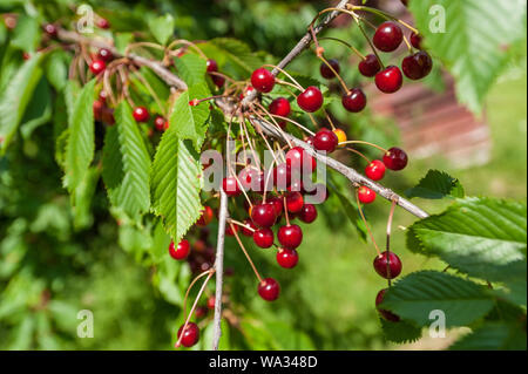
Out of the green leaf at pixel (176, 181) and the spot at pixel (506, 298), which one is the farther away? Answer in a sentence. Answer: Depth comparison of the green leaf at pixel (176, 181) and the spot at pixel (506, 298): the farther is the green leaf at pixel (176, 181).
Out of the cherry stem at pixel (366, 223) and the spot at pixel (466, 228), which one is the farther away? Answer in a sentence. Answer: Depth comparison of the cherry stem at pixel (366, 223) and the spot at pixel (466, 228): the farther is the cherry stem at pixel (366, 223).
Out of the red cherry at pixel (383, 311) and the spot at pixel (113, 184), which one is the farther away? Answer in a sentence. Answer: Depth comparison of the red cherry at pixel (383, 311) and the spot at pixel (113, 184): the farther is the spot at pixel (113, 184).
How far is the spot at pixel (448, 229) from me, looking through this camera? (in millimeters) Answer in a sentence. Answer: The distance from the camera to the spot at pixel (448, 229) is 252 millimeters.
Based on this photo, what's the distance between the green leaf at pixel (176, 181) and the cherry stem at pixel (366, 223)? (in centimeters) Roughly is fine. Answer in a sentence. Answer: Taking depth into account, the green leaf at pixel (176, 181) and the cherry stem at pixel (366, 223) are 11 centimeters apart.
